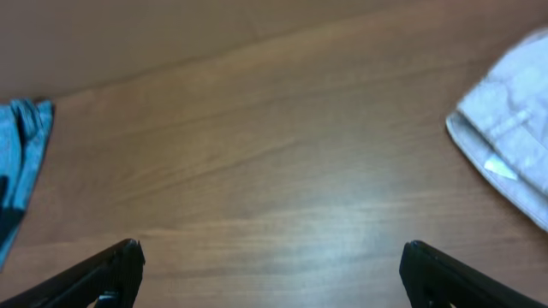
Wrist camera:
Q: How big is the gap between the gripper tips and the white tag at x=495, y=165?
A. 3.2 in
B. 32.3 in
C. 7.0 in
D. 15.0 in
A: D
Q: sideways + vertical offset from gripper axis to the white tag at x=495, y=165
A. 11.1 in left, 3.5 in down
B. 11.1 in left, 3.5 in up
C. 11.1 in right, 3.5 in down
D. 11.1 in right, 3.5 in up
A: C
